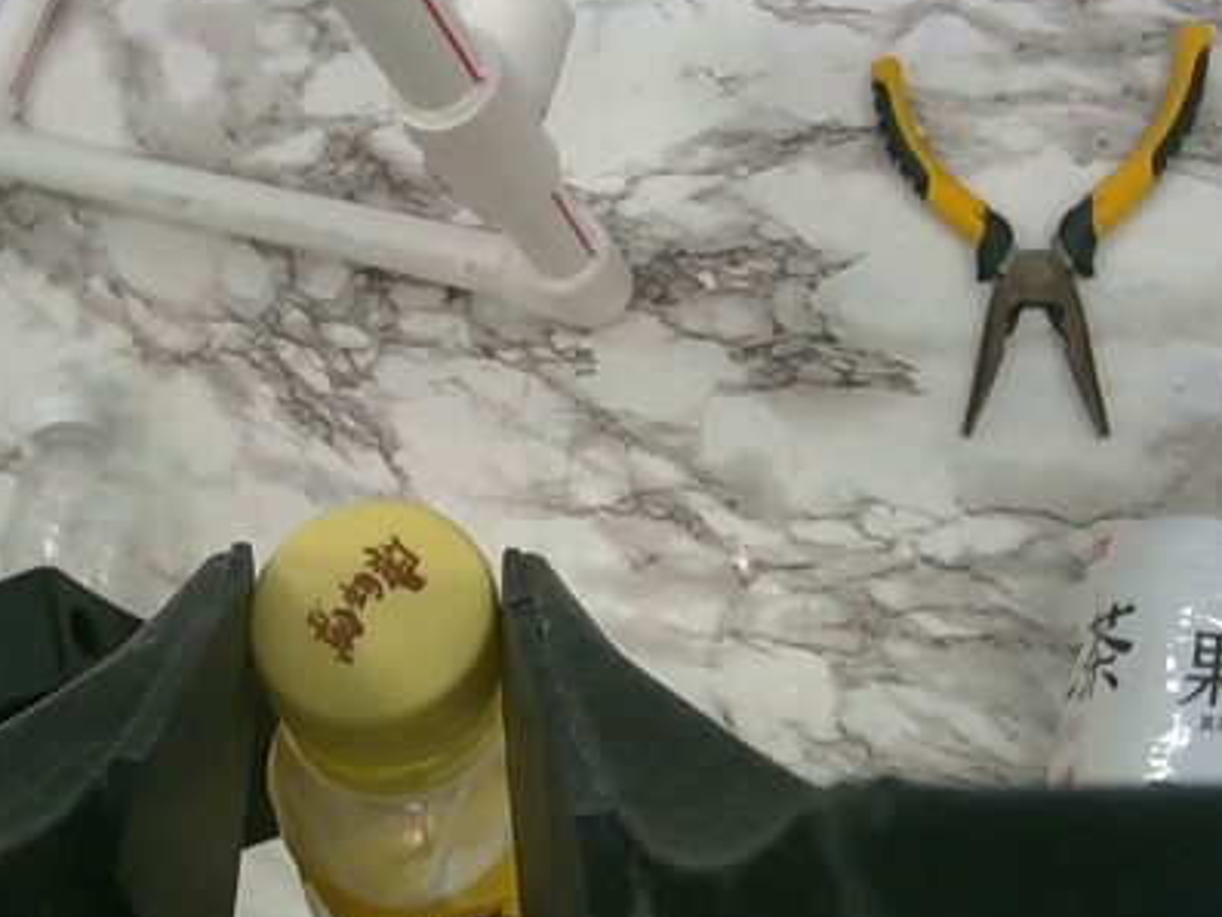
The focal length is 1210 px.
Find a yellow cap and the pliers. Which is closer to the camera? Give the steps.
Yellow cap: at (377, 653), depth ≈ 13.4 cm
Pliers: at (1032, 275), depth ≈ 41.7 cm
Compare the depths: 13.4 < 41.7
Closer to the camera: yellow cap
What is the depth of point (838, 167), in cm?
46.7
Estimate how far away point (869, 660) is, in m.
0.415
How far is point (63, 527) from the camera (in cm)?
52.8
